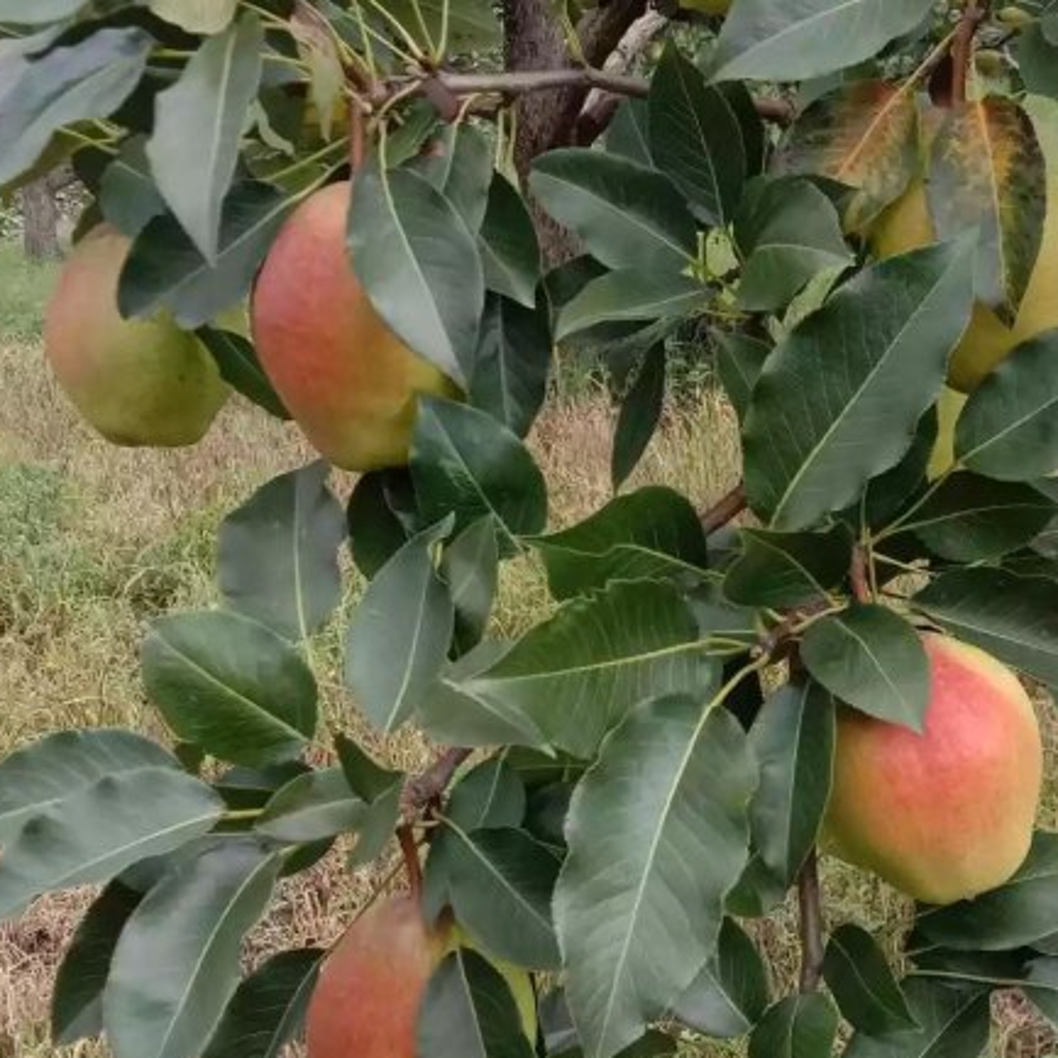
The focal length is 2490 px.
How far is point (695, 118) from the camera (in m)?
0.864
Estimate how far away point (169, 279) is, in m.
0.845
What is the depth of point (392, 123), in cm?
85.6
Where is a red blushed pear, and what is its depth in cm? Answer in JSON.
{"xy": [335, 343], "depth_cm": 81.7}
